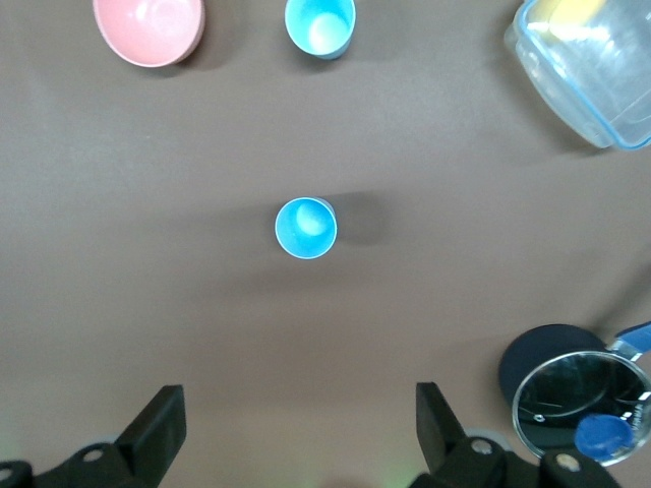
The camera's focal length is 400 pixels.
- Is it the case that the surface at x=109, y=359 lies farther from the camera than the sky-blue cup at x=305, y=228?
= Yes.
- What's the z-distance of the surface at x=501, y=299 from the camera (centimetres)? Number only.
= 56.1
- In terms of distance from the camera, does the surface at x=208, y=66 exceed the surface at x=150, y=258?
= No.
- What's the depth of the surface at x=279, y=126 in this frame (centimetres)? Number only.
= 54.0
